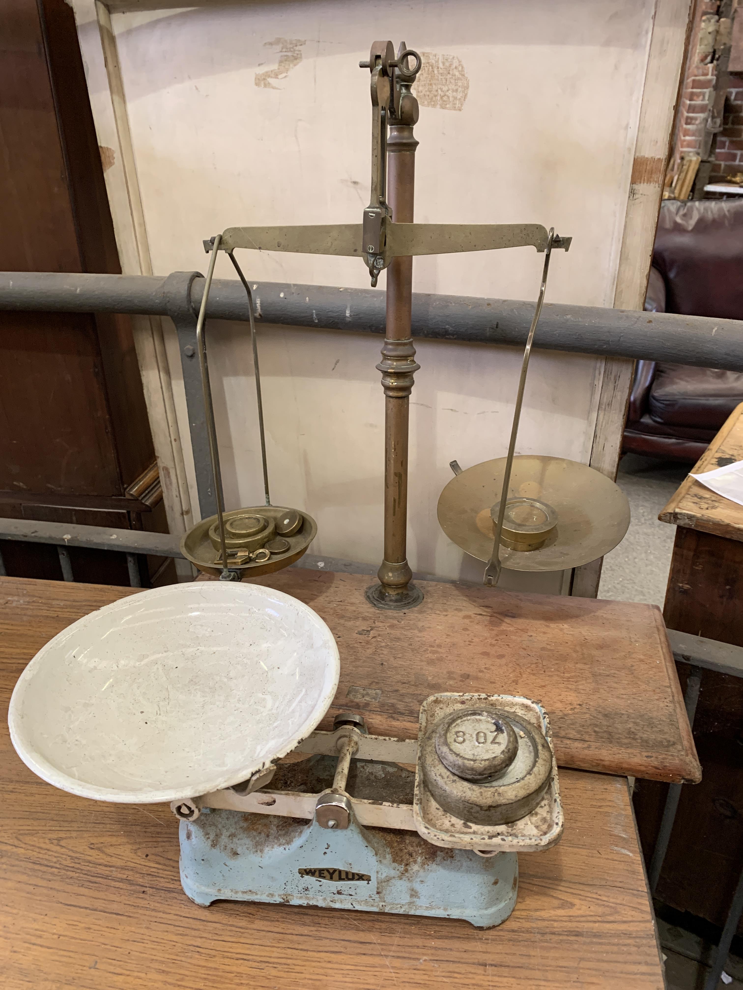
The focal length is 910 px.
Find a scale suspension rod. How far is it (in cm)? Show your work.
Location: (494, 556)
Edge pixels: (488, 586), (551, 227)
Span in pixels = sqrt((551 - 488)^2 + (586 - 227)^2) = 364 px
Real span ≈ 33.4 cm
Depth = focal length * real span / span in pixels = 910 * 33.4 / 364 = 83.5 cm
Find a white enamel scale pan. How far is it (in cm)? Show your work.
Location: (174, 691)
Edge pixels: (11, 735), (335, 650)
Span in pixels = sqrt((335 - 11)^2 + (735 - 650)^2) = 335 px
Real span ≈ 26.4 cm
Depth = focal length * real span / span in pixels = 910 * 26.4 / 335 = 71.7 cm
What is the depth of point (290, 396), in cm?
120.5
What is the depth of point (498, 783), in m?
0.628
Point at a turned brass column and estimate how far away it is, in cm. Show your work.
Location: (398, 377)
Edge pixels: (394, 607), (406, 96)
Span in pixels = sqrt((406 - 394)^2 + (607 - 96)^2) = 511 px
Real span ≈ 46.6 cm
Depth = focal length * real span / span in pixels = 910 * 46.6 / 511 = 83.0 cm
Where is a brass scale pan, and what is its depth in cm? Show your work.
Location: (541, 483)
Edge pixels: (440, 505), (628, 517)
Span in pixels = sqrt((628 - 440)^2 + (517 - 505)^2) = 188 px
Real span ≈ 19.9 cm
Depth = focal length * real span / span in pixels = 910 * 19.9 / 188 = 96.3 cm
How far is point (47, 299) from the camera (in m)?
1.141
